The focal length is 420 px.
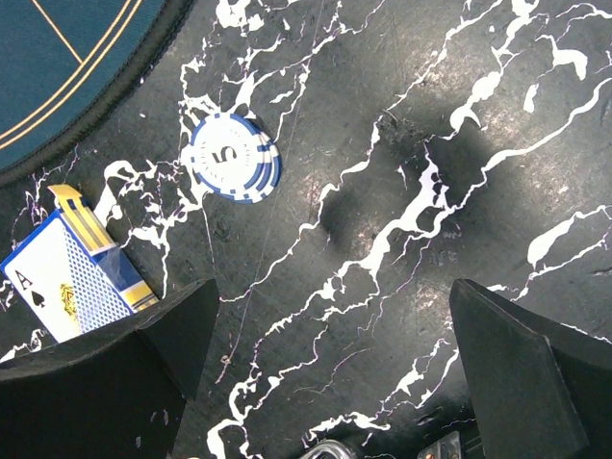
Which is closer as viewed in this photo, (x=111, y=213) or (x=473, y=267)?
(x=473, y=267)

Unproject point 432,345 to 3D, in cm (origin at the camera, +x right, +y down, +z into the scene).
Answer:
(6.6, 6.1, 21.2)

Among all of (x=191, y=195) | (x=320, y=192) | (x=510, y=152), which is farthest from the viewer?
(x=191, y=195)

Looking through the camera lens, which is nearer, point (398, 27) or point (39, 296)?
point (398, 27)

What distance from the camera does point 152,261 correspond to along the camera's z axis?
0.832 ft

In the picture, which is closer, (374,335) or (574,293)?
(574,293)

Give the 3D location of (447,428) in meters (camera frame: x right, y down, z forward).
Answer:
(0.078, 0.109, 0.221)

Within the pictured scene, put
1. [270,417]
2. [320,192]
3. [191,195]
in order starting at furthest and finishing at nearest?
[270,417] > [191,195] > [320,192]

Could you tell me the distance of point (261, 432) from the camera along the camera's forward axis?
0.857 ft

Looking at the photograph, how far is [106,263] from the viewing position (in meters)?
0.244

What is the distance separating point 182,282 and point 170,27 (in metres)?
0.137

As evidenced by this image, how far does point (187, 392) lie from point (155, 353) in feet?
0.088

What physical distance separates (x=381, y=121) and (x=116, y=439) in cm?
15.9

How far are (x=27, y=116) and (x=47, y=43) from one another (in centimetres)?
4.4

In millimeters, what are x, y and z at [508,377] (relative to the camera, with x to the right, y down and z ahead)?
(48, 35, 95)

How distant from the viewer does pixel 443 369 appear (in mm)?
214

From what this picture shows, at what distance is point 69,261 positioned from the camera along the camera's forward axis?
0.245 metres

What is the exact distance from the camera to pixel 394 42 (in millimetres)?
183

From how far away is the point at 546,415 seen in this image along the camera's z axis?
0.253 ft

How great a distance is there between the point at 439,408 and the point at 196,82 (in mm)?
214

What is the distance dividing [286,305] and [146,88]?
137 mm

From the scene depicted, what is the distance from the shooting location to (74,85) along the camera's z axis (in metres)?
0.233

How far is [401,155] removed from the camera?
19.4cm
